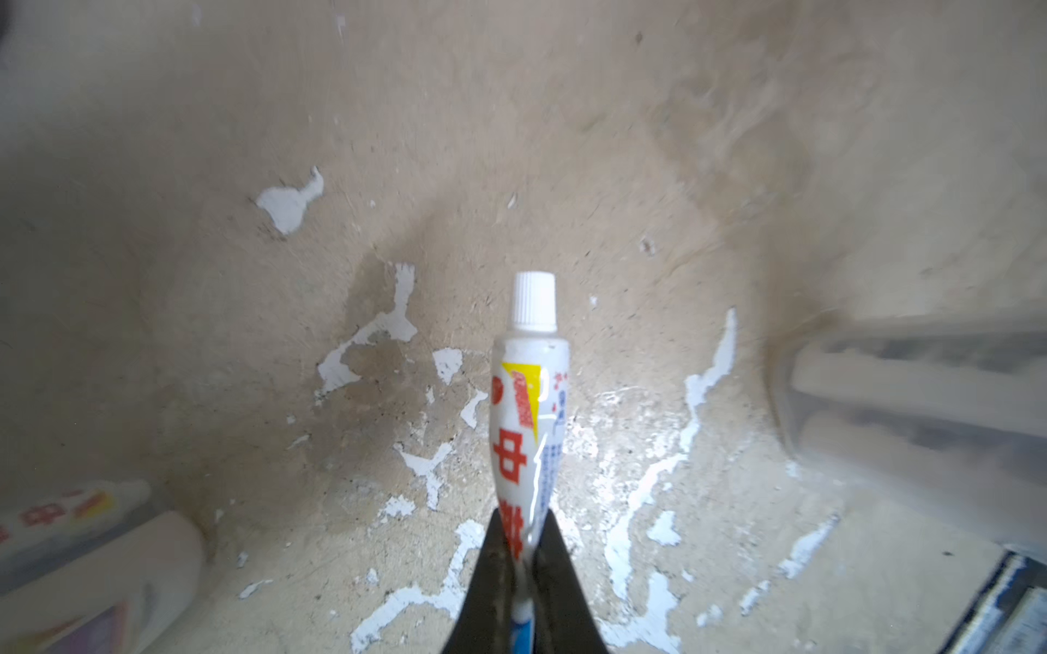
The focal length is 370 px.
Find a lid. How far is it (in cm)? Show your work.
Position in the image: (532, 314)
Edge pixels: (533, 271), (533, 330)
Size in the image = 330 - 271 = 59 px
Physical size: about 1.3 cm
Depth = focal length * physical size / size in the image = 370 * 1.3 / 59 = 8.2 cm
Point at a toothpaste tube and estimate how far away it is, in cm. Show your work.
Position in the image: (532, 352)
Edge pixels: (491, 461), (559, 463)
Size in the image = sqrt((559 - 491)^2 + (463 - 461)^2) = 68 px
Physical size: about 1.6 cm
Depth = focal length * physical size / size in the image = 370 * 1.6 / 68 = 8.7 cm
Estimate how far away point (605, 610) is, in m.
0.172
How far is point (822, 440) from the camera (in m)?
0.165
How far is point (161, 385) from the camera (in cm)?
15.5
